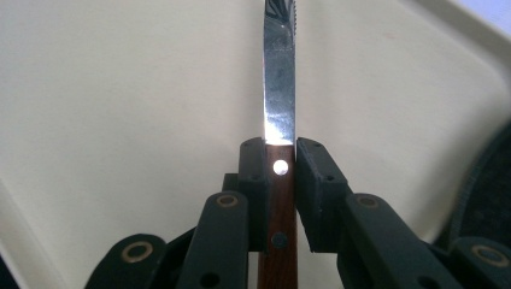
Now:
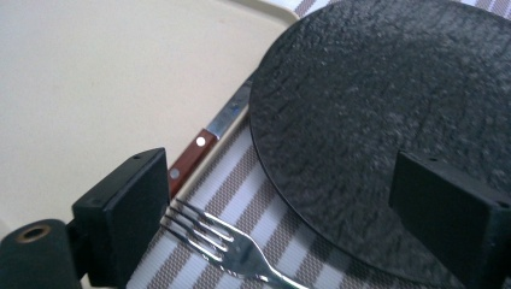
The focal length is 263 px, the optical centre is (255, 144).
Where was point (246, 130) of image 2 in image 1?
hidden
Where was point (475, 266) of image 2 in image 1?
on the gripper
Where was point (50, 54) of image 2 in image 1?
[122, 34]
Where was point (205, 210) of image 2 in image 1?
out of view
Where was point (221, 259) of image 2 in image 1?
out of view
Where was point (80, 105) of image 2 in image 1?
[164, 135]
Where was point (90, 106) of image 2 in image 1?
[179, 141]
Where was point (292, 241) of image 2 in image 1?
out of view
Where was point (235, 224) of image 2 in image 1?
out of view
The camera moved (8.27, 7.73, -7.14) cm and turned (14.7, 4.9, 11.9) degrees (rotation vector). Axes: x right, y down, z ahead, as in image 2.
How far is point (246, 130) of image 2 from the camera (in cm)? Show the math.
Match in image 1: hidden, so can't triangulate
Estimated depth ~ 19.1 cm
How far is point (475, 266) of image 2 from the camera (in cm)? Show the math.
Match in image 1: it moves with the camera, so can't triangulate
Estimated depth ~ 6.4 cm
